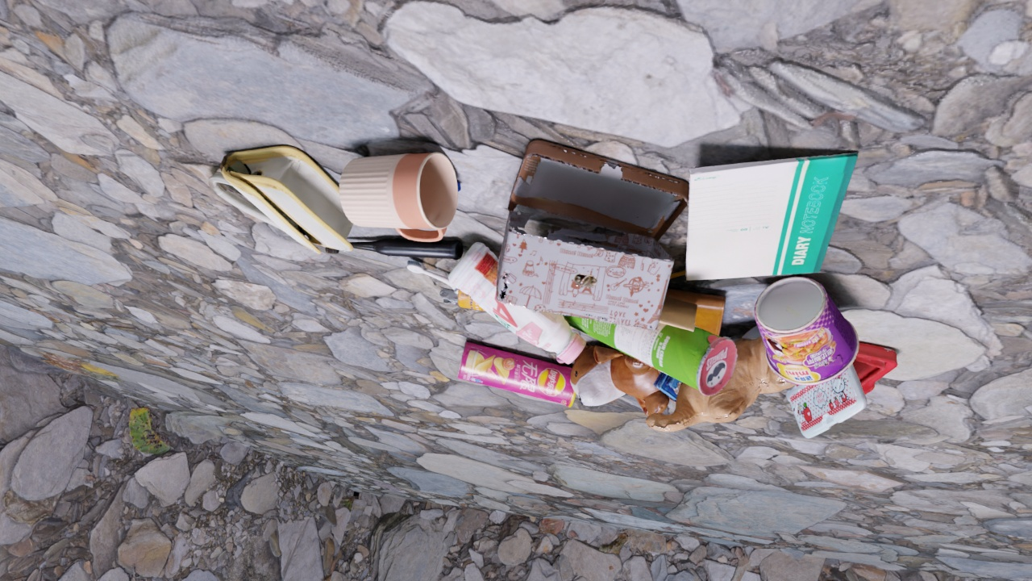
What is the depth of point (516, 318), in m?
0.936
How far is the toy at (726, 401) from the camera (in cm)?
100.7
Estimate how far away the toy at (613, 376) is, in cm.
117.4
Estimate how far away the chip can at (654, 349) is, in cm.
92.5
